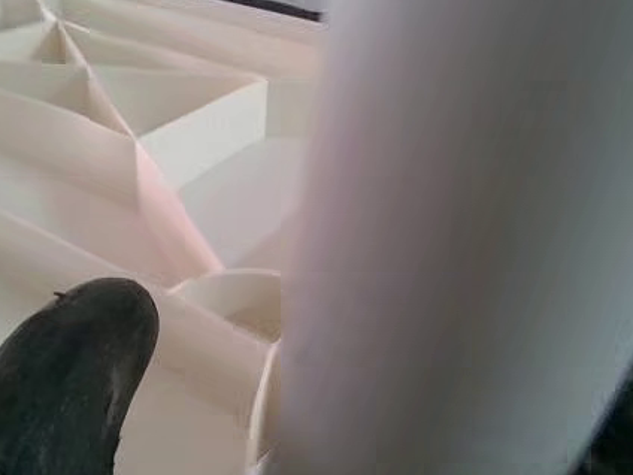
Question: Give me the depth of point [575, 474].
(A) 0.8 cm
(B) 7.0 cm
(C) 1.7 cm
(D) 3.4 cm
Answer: (B)

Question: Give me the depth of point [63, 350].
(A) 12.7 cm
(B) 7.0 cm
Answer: (B)

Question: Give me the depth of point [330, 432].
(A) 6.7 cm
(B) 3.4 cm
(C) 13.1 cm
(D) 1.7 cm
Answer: (A)

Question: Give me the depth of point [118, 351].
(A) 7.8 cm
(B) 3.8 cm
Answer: (A)

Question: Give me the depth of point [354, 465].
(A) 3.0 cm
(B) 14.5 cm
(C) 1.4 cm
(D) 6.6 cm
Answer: (D)

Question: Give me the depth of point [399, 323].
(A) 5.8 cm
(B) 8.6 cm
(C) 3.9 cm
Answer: (A)

